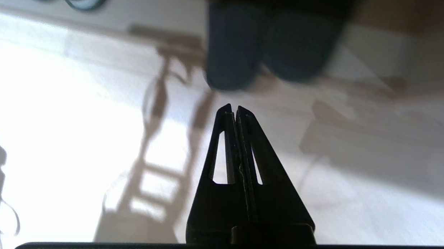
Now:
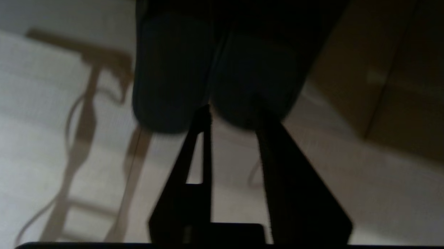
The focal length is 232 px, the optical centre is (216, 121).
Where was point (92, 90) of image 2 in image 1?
[164, 74]
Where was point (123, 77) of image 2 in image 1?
[186, 62]
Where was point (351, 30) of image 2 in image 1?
[376, 3]
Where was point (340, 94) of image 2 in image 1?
[371, 54]
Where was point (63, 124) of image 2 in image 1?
[141, 104]
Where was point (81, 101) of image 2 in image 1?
[155, 85]
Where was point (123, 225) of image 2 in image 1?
[187, 187]
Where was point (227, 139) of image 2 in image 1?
[275, 109]
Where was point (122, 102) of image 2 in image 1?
[188, 83]
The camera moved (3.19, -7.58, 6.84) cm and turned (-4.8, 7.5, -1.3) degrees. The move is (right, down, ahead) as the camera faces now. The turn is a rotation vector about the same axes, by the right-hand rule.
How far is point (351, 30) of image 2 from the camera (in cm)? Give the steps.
Match in image 1: (376, 3)
Lens distortion: small
Without the rotation = (376, 3) rotated by (4.8, -7.5, 1.3) degrees = (343, -9)
Parallax in y = -9 − 30 = -39 px
Pixels from centre = -9 − 121 = -130 px
Depth = (focal length × move down − pixels from centre × move ahead) / parallax = (232 × (-7.58) − (-130) × 6.84) / (-39) = (-1758.56 − (-889.2)) / (-39) = -869.36 / (-39) = 22.3 cm
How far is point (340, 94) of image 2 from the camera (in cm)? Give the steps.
Match in image 1: (371, 54)
Lens distortion: small
Without the rotation = (371, 54) rotated by (4.8, -7.5, 1.3) degrees = (335, 41)
Parallax in y = 41 − 94 = -53 px
Pixels from centre = 41 − 121 = -80 px
Depth = (focal length × move down − pixels from centre × move ahead) / parallax = (232 × (-7.58) − (-80) × 6.84) / (-53) = (-1758.56 − (-547.2)) / (-53) = -1211.36 / (-53) = 22.9 cm
